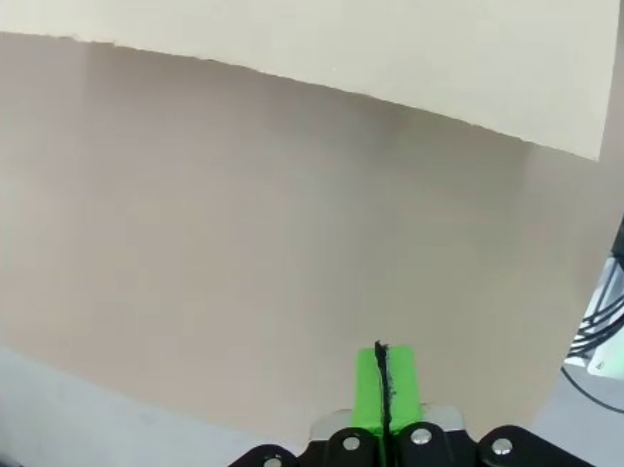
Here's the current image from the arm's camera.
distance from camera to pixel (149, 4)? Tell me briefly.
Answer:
22.1 centimeters.
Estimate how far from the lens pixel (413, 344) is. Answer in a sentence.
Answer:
The camera is 42.9 centimeters from pixel (413, 344).
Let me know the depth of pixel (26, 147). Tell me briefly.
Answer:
42.7 centimeters, roughly.
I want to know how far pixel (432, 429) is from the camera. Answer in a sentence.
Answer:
That's 10.6 centimeters.
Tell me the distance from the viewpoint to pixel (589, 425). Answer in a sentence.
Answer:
It's 92.1 centimeters away.
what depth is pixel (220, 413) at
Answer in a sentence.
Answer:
The depth is 49.2 centimeters.
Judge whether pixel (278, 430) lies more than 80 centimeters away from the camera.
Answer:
no
